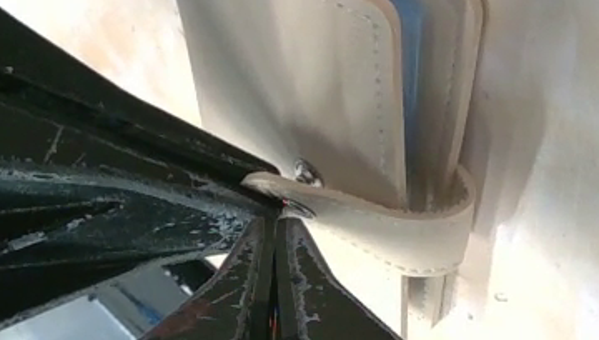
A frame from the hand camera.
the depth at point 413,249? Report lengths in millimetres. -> 147 millimetres
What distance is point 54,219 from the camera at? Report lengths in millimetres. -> 138 millimetres
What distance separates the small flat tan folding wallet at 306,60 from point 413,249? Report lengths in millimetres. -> 44 millimetres
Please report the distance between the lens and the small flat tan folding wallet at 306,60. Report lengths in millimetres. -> 135 millimetres
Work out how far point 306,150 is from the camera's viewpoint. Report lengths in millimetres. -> 152 millimetres
